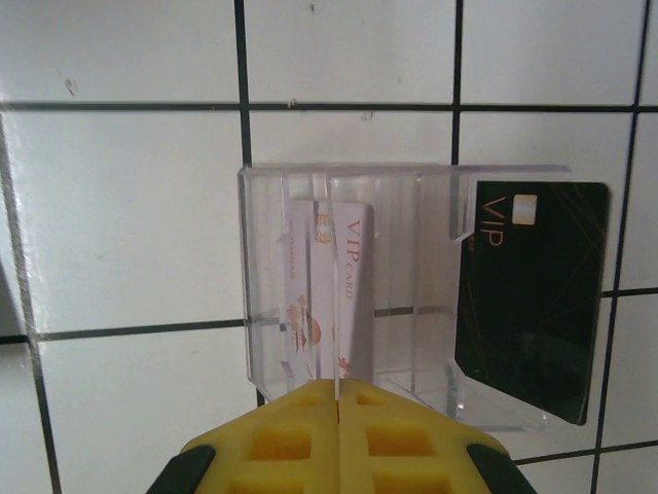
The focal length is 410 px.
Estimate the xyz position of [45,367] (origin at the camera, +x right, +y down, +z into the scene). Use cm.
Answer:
(-13.0, 5.4, 18.5)

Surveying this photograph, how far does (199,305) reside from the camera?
0.627 feet

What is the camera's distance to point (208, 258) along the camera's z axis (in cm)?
18.8

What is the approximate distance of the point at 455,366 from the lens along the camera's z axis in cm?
20.5

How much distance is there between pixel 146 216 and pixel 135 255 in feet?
0.061

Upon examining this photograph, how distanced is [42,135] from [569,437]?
0.316m

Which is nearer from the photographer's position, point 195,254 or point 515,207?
point 515,207

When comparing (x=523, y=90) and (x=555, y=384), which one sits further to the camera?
(x=523, y=90)

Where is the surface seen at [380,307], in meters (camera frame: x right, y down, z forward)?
(0.025, 0.027, 0.196)

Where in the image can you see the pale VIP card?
(350,278)

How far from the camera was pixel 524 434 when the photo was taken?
23.4cm

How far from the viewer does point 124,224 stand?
0.180 metres

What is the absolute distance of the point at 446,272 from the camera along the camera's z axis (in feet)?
0.641

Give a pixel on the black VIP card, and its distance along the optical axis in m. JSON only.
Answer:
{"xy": [528, 297], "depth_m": 0.149}

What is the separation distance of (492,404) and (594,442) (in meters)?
0.078

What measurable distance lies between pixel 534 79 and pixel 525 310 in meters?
0.119

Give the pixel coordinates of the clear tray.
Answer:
(411,185)

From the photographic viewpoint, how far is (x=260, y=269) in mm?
191

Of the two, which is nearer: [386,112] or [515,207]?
[515,207]

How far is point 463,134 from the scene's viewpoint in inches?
7.75
